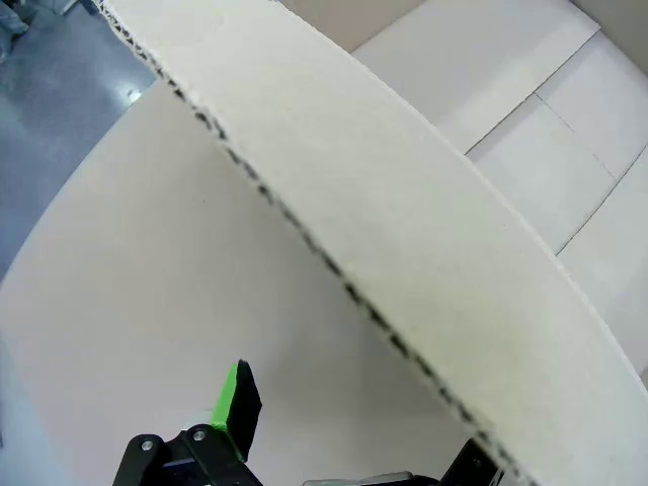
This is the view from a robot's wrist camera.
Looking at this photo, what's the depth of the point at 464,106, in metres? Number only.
0.247
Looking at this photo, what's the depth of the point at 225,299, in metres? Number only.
0.269
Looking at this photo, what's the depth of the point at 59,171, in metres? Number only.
1.443
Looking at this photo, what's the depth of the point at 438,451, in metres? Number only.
0.228
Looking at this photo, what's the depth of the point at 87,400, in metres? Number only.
0.289
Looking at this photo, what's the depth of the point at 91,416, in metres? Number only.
0.286
